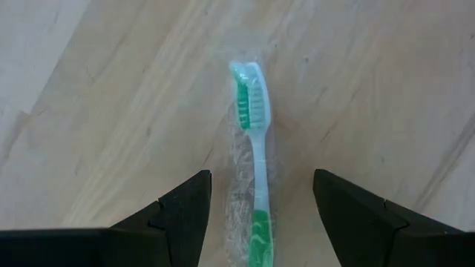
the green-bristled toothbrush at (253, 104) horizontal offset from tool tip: left by 0.4 centimetres
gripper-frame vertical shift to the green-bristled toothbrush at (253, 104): up by 3.2 centimetres
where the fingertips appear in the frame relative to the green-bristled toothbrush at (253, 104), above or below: below
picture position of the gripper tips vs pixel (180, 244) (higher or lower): higher
